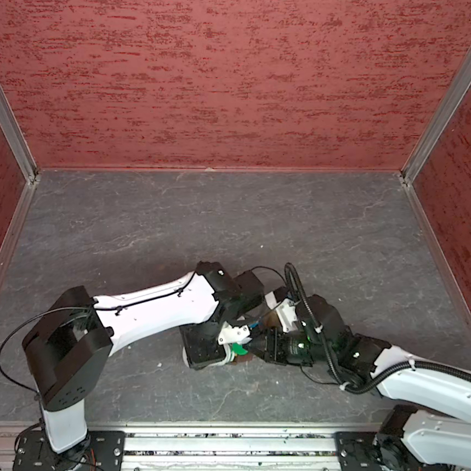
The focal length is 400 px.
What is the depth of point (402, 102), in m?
1.075
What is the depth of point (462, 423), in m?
0.575
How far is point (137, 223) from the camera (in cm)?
111.1
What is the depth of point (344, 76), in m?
1.008
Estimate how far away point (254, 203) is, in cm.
116.2
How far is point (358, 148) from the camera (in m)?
1.201
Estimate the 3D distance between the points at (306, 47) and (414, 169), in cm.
56.5
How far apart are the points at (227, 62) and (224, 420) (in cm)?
80.8
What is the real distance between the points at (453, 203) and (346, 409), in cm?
62.8
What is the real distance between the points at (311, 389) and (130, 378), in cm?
38.6
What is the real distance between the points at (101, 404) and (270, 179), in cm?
76.5
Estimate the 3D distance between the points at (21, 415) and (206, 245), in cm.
55.9
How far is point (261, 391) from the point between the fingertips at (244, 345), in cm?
11.0
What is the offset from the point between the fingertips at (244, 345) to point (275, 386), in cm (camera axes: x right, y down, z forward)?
6.7, 9.5, 2.1
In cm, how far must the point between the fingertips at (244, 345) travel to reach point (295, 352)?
13.0
